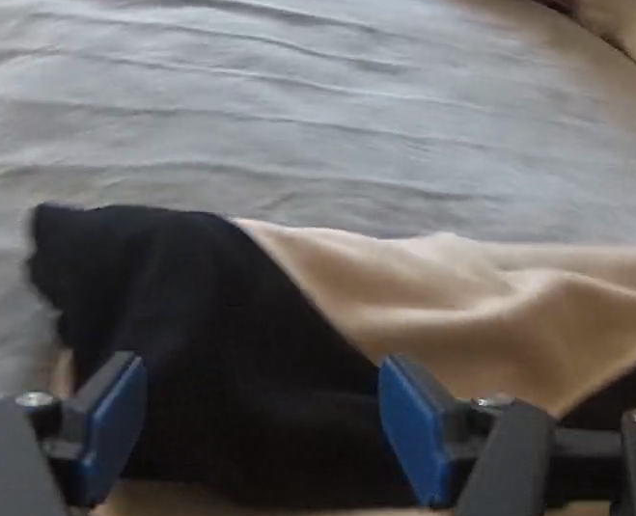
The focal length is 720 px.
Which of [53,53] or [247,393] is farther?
[53,53]

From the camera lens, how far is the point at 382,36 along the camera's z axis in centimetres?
61.4

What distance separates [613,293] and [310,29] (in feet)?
1.202

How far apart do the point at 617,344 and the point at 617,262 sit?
8.9 cm

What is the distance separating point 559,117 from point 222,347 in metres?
0.491

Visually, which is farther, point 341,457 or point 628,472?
point 341,457

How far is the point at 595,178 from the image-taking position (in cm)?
53.6

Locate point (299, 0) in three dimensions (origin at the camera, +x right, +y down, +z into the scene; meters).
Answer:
(-0.014, -0.228, 0.613)

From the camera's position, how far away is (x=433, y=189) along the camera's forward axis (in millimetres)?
428

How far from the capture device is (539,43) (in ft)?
2.501

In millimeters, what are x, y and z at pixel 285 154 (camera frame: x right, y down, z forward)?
(-18, -57, 397)

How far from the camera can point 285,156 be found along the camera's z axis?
39.8cm

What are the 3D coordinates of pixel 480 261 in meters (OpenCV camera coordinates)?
(0.071, 0.002, 0.312)

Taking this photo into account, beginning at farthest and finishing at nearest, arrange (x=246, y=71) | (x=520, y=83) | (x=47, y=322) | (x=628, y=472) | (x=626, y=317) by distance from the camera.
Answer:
(x=520, y=83) > (x=246, y=71) > (x=626, y=317) > (x=47, y=322) > (x=628, y=472)

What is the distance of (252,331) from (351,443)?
0.158ft

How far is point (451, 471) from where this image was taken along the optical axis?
0.098m

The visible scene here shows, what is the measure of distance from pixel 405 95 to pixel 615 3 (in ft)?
1.699

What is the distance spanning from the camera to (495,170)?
1.572 ft

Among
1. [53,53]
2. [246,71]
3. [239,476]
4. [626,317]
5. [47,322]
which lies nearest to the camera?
[239,476]

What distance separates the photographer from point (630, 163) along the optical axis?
591mm

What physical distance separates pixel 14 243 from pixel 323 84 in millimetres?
283

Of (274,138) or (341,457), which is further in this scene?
(274,138)

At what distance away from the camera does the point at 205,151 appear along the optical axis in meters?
0.372
